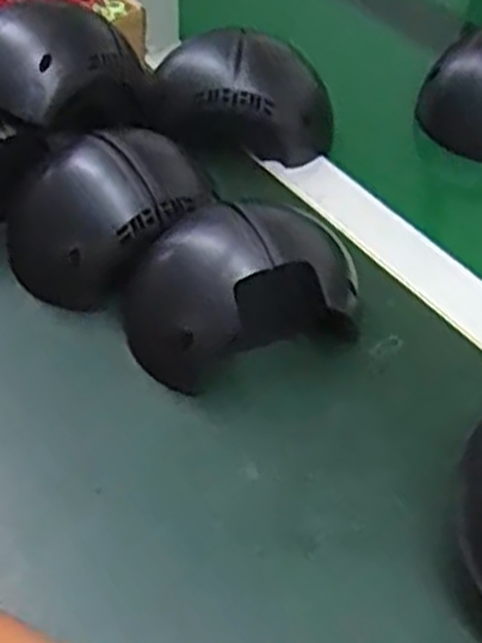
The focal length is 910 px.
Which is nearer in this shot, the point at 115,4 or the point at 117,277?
the point at 117,277

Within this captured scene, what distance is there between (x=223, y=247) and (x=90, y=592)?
18.4 cm

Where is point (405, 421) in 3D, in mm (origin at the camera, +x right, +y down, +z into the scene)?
(83, 51, 459)

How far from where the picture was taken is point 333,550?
42.8 centimetres

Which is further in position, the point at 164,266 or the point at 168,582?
the point at 164,266

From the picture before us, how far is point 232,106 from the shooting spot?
57.2 centimetres

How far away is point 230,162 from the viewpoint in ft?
1.932

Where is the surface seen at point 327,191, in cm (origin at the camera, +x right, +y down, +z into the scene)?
(5.7, -8.5, 59.4)

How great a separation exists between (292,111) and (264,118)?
0.073 ft

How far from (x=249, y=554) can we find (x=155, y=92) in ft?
0.939

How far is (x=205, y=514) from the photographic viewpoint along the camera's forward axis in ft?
1.417

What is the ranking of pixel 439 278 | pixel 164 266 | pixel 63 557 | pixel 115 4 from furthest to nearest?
1. pixel 115 4
2. pixel 439 278
3. pixel 164 266
4. pixel 63 557

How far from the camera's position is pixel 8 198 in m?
0.515

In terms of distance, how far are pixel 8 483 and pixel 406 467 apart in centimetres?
19.2

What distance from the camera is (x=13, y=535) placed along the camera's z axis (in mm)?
412

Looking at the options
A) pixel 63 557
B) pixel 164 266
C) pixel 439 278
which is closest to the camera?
pixel 63 557

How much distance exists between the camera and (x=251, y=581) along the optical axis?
1.382ft

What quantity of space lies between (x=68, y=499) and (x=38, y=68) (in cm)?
24.0

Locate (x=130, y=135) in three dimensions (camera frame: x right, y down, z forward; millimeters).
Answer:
(-66, -112, 543)

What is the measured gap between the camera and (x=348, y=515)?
0.437 m

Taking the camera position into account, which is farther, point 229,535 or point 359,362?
point 359,362

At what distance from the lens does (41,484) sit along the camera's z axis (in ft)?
1.415

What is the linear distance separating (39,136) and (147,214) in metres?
0.078
